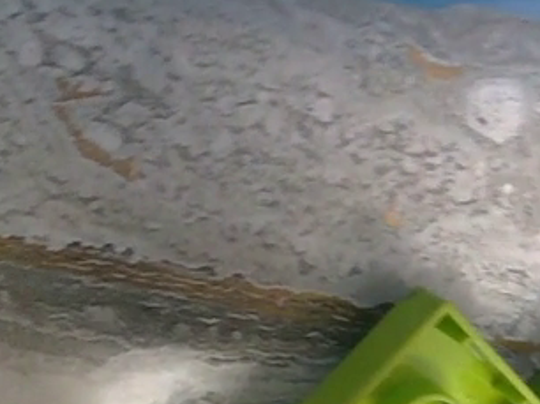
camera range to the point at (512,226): 11.7 cm
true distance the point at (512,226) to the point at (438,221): 1.4 cm
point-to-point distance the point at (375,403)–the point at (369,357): 0.7 cm
